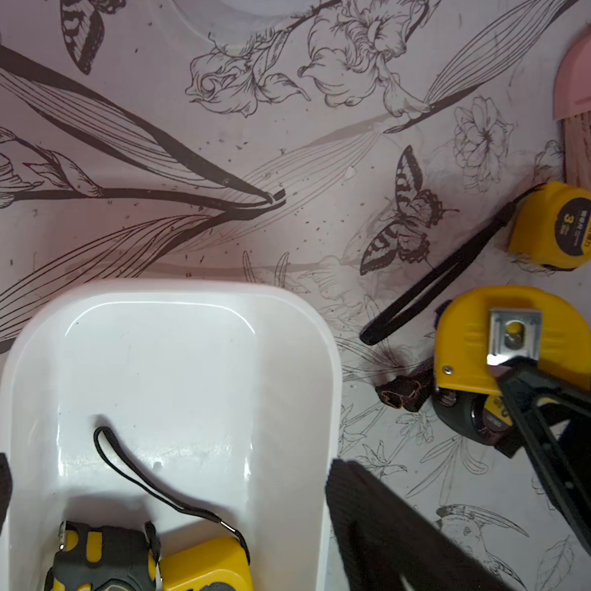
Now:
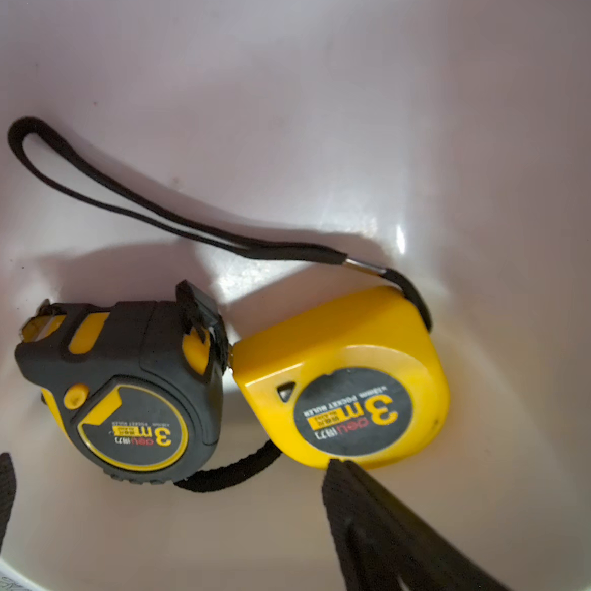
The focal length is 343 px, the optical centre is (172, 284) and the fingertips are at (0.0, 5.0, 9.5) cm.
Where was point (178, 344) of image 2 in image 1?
[146, 561]
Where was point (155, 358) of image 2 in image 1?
[135, 570]
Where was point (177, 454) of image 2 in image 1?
out of view
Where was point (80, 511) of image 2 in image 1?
out of view
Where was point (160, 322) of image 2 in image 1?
[135, 546]
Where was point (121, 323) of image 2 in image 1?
[113, 543]
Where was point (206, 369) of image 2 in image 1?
[154, 578]
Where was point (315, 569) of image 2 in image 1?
out of view
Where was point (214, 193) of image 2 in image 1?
[172, 477]
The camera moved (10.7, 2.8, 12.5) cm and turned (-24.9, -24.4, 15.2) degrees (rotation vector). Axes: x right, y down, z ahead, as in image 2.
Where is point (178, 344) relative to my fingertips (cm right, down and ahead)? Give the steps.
Match in image 1: (146, 561)
Lens distortion: small
With the camera's turn undone = (146, 561) rotated by (24.9, 24.4, -15.2) degrees = (336, 363)
Shift in x = 336 - 178 = 158 px
Pixels from centre = 336 - 172 = 164 px
Depth = (focal length * move right - pixels from centre * move ahead) / shift = (343 * 10.7 - 164 * 12.5) / 158 = (3670.1 - 2050) / 158 = 1620.1 / 158 = 10.3 cm
Right of the camera = (x - centre x) * depth / focal length = (178 - 172) * 10.3 / 343 = 0.2 cm
Down from the camera = (y - centre y) * depth / focal length = (344 - 284) * 10.3 / 343 = 1.8 cm
From the fingertips = (right, down, depth) - fingertips = (0.2, 1.8, 10.3) - (0.0, 5.0, 9.5) = (0.2, -3.2, 0.8) cm
Between the fingers? no
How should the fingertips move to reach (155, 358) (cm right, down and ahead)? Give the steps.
Match in image 1: (135, 570)
Lens distortion: small
With the camera's turn undone = (135, 570) rotated by (24.9, 24.4, -15.2) degrees = (327, 369)
Shift in x = 327 - 155 = 172 px
Pixels from centre = 327 - 172 = 155 px
Depth = (focal length * move right - pixels from centre * move ahead) / shift = (343 * 10.7 - 155 * 12.5) / 172 = (3670.1 - 1937.5) / 172 = 1732.6 / 172 = 10.1 cm
Right of the camera ≈ -0.5 cm
Down from the camera ≈ 2.0 cm
From the fingertips = (right, down, depth) - fingertips = (-0.5, 2.0, 10.1) - (0.0, 5.0, 9.5) = (-0.5, -3.0, 0.6) cm
Between the fingers? no
